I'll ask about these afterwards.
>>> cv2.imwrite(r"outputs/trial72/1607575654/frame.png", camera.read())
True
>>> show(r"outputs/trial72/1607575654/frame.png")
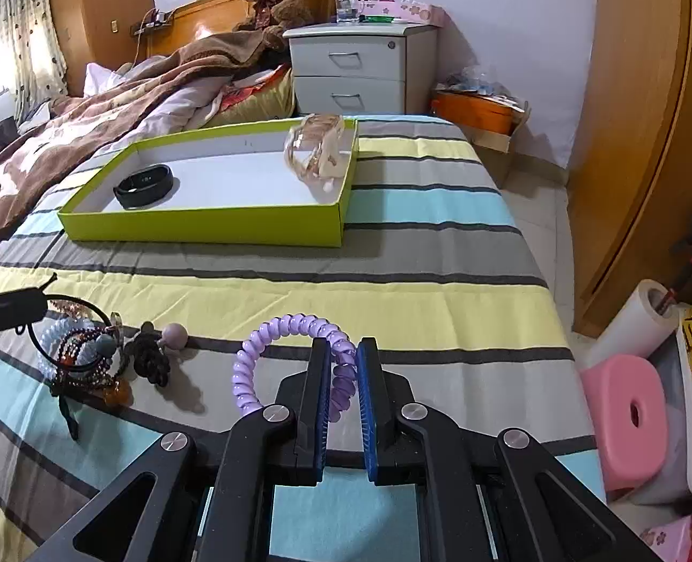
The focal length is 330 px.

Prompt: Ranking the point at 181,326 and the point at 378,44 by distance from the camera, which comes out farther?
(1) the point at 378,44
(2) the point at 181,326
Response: 1

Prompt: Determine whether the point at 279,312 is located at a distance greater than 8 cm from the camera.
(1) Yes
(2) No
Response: 1

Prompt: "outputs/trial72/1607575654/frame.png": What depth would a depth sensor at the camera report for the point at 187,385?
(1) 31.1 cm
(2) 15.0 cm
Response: 2

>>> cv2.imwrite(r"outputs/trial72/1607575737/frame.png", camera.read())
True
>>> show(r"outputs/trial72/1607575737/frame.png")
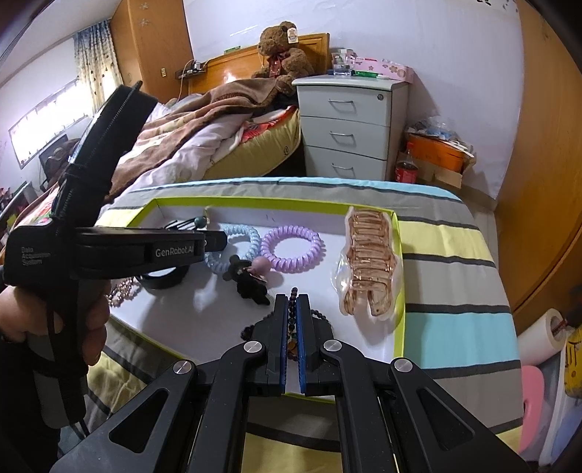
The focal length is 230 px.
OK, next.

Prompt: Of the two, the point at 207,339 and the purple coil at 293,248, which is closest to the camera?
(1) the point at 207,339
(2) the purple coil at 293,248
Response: 1

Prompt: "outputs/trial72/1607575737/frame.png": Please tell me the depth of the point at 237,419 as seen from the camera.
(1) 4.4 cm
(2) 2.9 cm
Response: 1

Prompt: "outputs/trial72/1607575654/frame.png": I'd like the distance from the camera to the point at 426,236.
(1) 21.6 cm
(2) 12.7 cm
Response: 1

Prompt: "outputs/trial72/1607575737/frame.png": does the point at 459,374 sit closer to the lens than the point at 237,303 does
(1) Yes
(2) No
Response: 1

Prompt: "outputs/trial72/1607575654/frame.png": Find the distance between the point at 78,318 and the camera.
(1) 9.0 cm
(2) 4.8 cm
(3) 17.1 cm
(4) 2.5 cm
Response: 3

